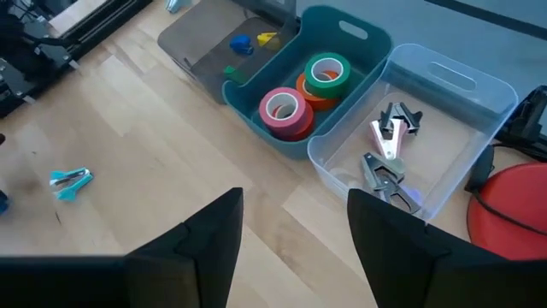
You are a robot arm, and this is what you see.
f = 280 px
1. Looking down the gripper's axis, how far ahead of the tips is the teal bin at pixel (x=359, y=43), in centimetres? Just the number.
32.2
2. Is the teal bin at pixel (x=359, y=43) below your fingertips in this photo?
no
